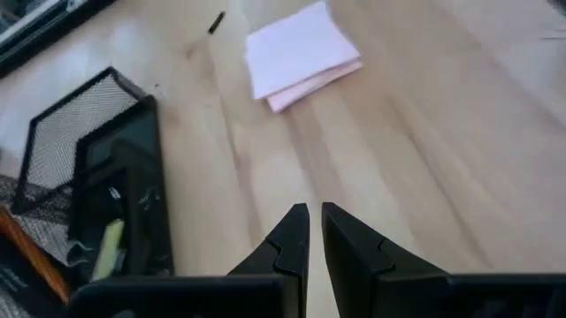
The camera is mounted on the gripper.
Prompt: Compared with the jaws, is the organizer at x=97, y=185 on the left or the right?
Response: Left, judging by the image.

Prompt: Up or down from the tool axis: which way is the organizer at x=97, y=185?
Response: Move down.

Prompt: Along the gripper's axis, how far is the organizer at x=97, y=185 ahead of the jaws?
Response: 0.097 meters or so.

